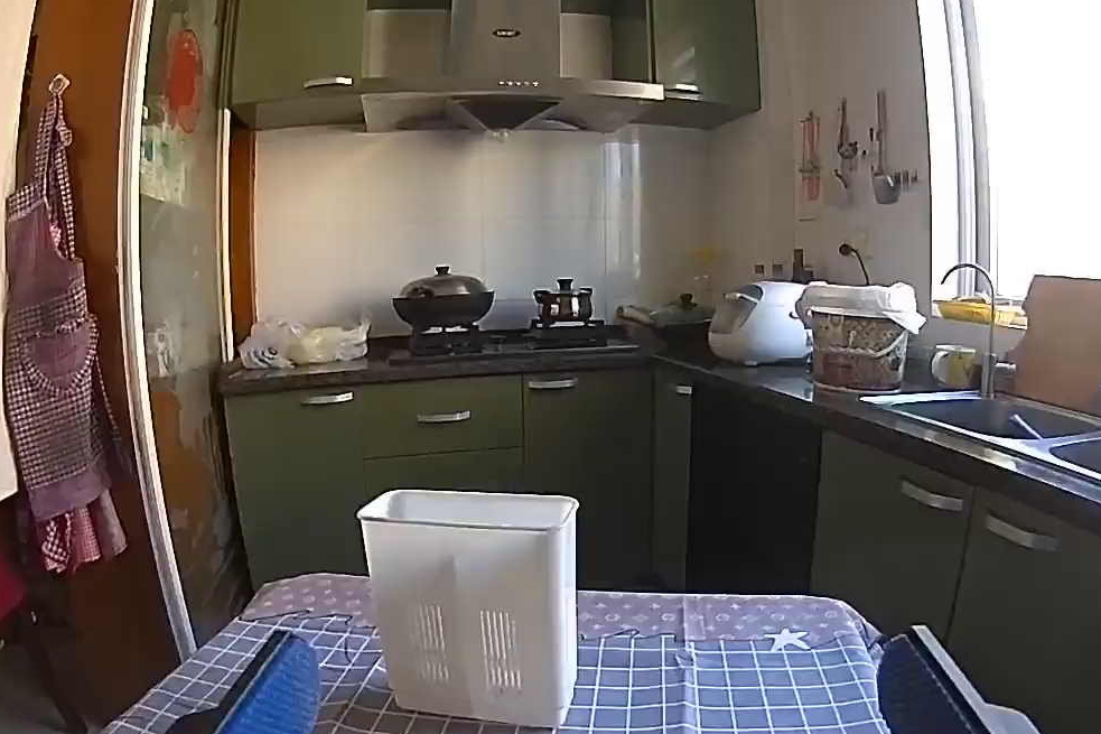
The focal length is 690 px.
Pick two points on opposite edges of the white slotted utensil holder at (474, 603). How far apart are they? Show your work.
True span ~ 16.9 cm
Opposite edges: (466, 719), (467, 491)
Span in the image = sqrt((467 - 466)**2 + (719 - 491)**2) = 228 px
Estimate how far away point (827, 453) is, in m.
1.223
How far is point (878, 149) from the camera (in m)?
1.728
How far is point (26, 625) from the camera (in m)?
1.226
